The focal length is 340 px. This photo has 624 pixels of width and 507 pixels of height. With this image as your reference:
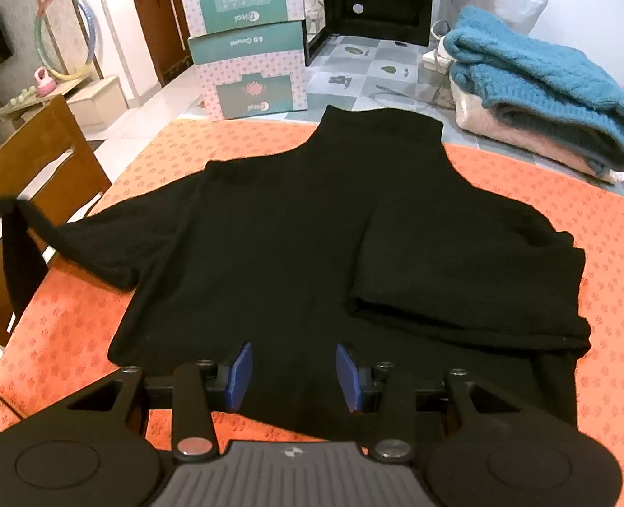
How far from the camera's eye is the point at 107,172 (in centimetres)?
180.6

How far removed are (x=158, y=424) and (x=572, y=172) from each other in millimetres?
627

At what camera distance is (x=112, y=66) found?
2.07 metres

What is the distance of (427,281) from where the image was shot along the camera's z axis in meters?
0.27

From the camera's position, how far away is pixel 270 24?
0.39 m

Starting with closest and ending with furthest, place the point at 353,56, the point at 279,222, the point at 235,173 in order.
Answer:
the point at 279,222 → the point at 235,173 → the point at 353,56

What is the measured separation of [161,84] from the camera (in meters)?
2.57

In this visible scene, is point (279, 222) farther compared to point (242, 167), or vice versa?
point (242, 167)

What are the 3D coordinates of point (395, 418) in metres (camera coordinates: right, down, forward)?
(0.019, 0.036, 0.065)

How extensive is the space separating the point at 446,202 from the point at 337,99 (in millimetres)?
290

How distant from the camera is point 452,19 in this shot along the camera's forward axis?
0.69 m

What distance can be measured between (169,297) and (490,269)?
0.979ft

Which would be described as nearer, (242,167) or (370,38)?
(242,167)

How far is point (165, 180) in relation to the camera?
1.359 feet

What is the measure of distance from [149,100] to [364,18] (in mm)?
2375

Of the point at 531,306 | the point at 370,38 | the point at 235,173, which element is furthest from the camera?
the point at 370,38

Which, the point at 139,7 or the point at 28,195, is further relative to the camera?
the point at 139,7

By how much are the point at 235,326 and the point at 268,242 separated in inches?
3.63

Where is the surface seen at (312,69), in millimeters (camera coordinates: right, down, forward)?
(4, -380, 620)

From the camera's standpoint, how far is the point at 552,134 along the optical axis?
1.225 feet

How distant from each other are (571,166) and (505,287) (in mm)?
321

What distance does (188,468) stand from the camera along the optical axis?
46 millimetres

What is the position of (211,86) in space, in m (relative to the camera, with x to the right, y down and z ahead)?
(-0.151, -0.257, 0.451)
